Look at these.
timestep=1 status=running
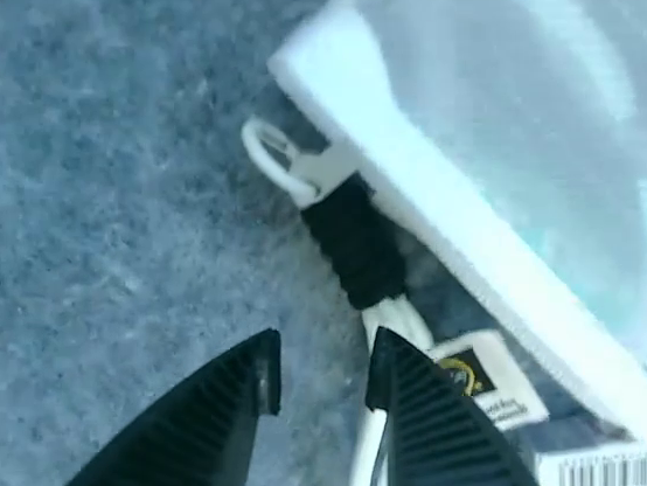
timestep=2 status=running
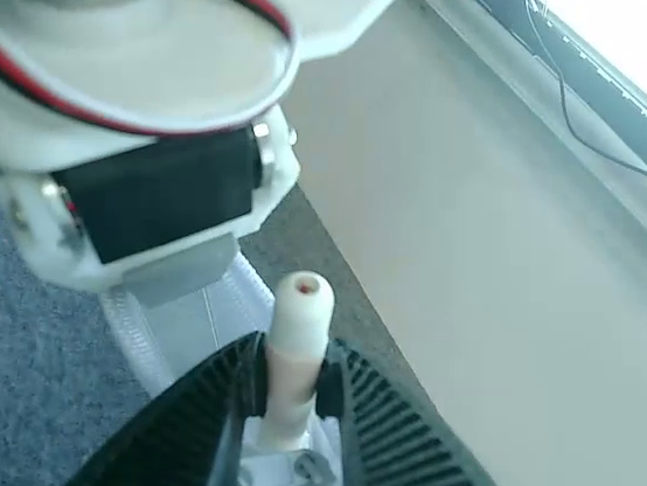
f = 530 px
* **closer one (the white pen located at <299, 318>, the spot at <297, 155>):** The white pen located at <299, 318>
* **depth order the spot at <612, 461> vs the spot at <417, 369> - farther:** The spot at <417, 369>
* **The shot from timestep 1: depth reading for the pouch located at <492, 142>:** 5 inches
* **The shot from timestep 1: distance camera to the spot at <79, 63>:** 5 inches
